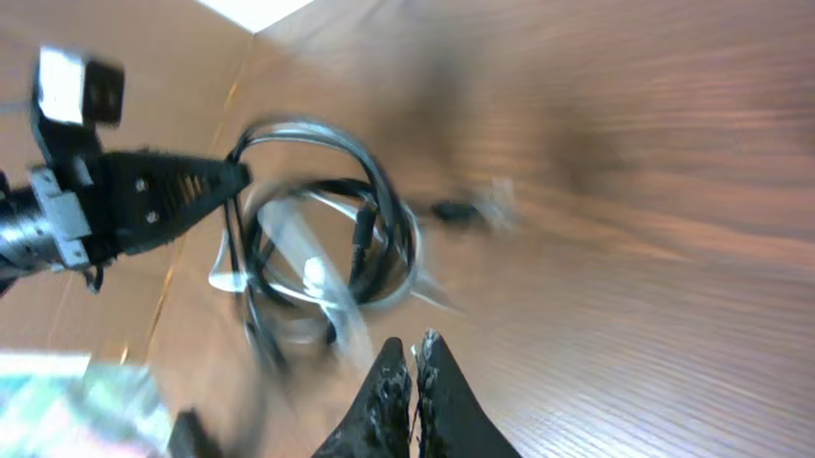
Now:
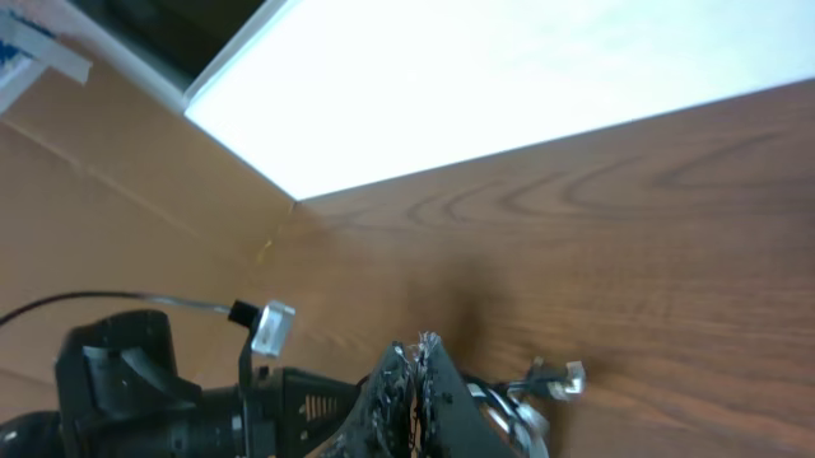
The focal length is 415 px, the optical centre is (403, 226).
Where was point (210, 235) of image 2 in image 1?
[162, 84]
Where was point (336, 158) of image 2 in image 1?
out of view
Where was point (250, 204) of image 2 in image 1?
[200, 41]
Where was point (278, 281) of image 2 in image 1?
[244, 128]
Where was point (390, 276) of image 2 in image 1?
[346, 105]
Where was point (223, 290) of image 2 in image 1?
[194, 145]
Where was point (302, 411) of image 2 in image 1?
moved
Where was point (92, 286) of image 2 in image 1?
hidden
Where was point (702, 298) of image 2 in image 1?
[733, 76]
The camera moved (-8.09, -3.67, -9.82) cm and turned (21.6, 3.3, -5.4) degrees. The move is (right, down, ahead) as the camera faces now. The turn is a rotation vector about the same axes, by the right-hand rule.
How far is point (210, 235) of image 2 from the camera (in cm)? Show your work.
In image 1: (162, 84)
Lens distortion: small
Without the rotation = (162, 84) rotated by (-21.6, -3.3, 5.4) degrees = (153, 221)
Disparity in x = 153 - 210 = -57 px
Pixels from centre = 153 - 403 = -250 px
Depth = (focal length * move right - pixels from centre * move ahead) / disparity = (415 * (-8.09) - (-250) * (-9.82)) / (-57) = (-3357.35 - 2455) / (-57) = -5812.35 / (-57) = 102.0 cm
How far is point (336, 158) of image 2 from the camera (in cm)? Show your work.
In image 1: out of view, so can't triangulate
Estimated depth ≈ 87.3 cm
